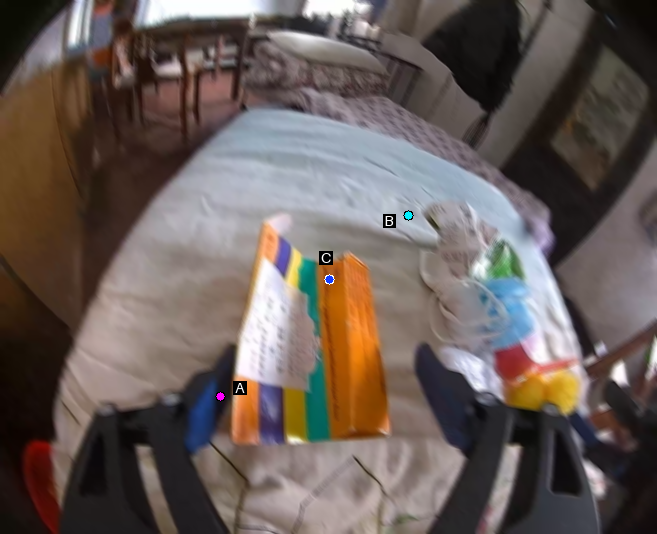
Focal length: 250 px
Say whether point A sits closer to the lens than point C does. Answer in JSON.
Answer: {"value": true}
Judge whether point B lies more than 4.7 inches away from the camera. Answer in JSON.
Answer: {"value": true}
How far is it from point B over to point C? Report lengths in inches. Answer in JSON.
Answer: {"value_in": 5.8}
